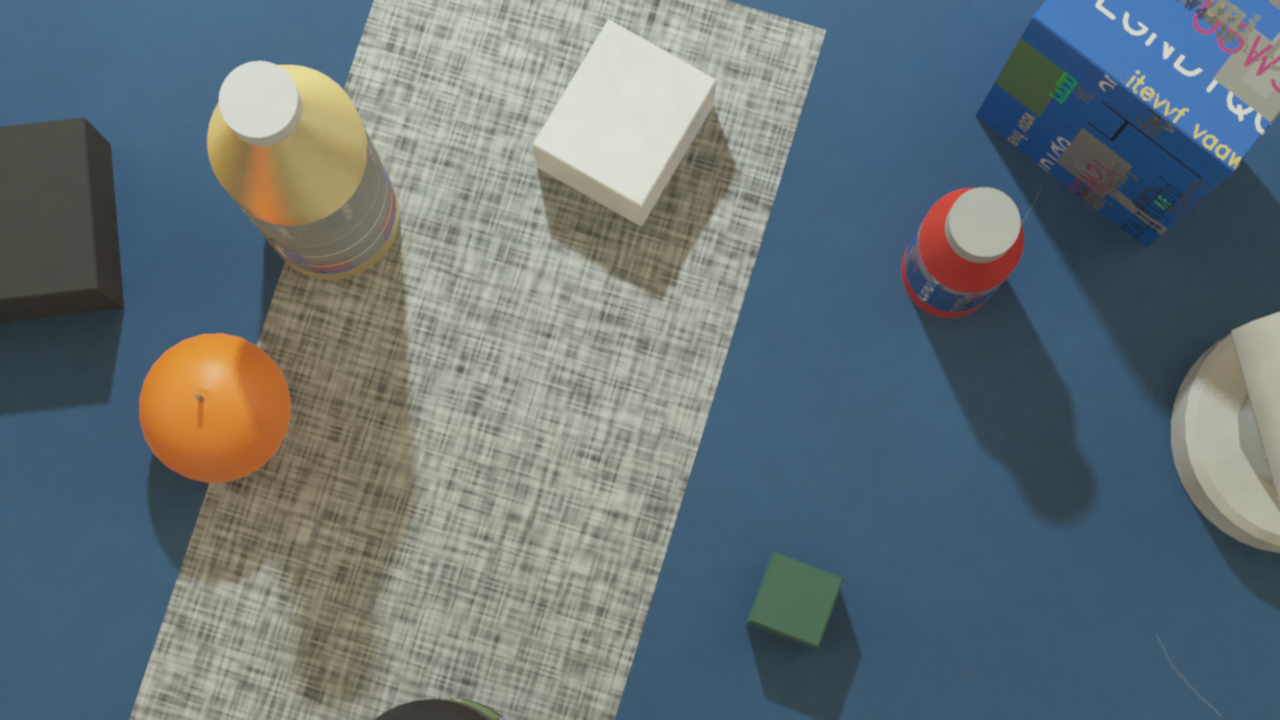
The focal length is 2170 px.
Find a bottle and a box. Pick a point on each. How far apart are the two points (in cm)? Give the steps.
Bottle: at (963, 251), depth ≈ 91.5 cm
Box: at (624, 122), depth ≈ 98.7 cm
Difference in the image plane ≈ 15.7 cm
Depth difference = 98.7 - 91.5 = 7.2 cm
Distance = √(difference in the image plane² + depth difference²) = √(15.7² + 7.2²) = 17.3 cm
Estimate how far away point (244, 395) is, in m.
0.95
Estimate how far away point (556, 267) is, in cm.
102.1
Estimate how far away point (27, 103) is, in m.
1.03
